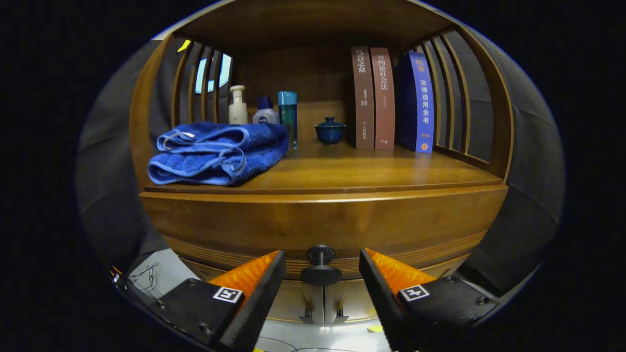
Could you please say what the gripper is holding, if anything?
Nothing, it's empty.
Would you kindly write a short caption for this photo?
A gripper faces a wooden shelf holding books, bottles and other household items.
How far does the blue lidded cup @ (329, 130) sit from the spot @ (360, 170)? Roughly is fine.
about 192 mm
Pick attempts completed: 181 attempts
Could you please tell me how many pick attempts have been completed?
181 pick attempts have been completed.
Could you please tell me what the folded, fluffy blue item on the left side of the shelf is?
It is a folded blue towel.
